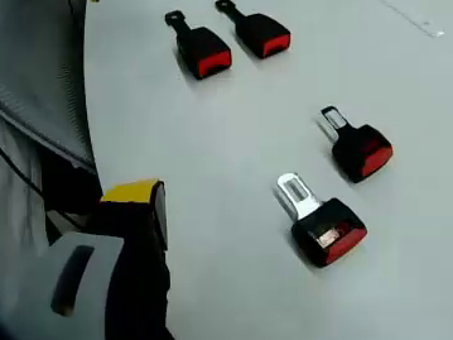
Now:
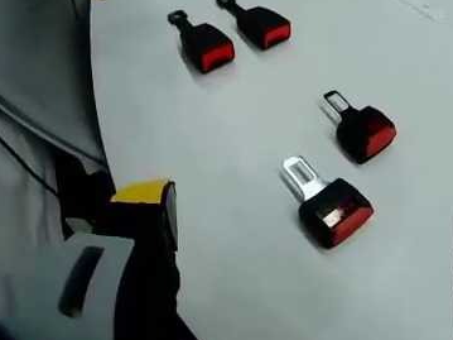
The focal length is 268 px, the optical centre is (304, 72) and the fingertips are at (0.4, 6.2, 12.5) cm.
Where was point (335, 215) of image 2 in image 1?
[328, 236]
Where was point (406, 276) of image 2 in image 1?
[399, 295]
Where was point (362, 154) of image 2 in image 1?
[358, 174]
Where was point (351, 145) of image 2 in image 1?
[347, 164]
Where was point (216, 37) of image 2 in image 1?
[213, 42]
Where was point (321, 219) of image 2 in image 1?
[314, 240]
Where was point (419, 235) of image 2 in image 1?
[413, 256]
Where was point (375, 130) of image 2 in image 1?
[371, 150]
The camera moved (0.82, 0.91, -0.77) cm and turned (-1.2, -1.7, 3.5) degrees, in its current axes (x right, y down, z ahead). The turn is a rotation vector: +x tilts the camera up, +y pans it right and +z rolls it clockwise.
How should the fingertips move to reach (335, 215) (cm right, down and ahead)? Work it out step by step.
In image 1: (328, 236)
Lens distortion: too large to triangulate
Depth by eye ≈ 19.4 cm
Right of the camera ≈ 2.5 cm
Down from the camera ≈ 11.5 cm
From the fingertips = (right, down, depth) - fingertips = (2.5, 11.5, 19.4) - (0.4, 6.2, 12.5) = (2.1, 5.3, 6.9) cm
Would closing now pinch that exact spot? no
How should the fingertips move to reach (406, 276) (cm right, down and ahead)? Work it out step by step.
In image 1: (399, 295)
Lens distortion: too large to triangulate
Depth by eye ≈ 17.9 cm
Right of the camera ≈ 9.4 cm
Down from the camera ≈ 18.6 cm
From the fingertips = (right, down, depth) - fingertips = (9.4, 18.6, 17.9) - (0.4, 6.2, 12.5) = (9.0, 12.4, 5.4) cm
Would closing now pinch that exact spot? no
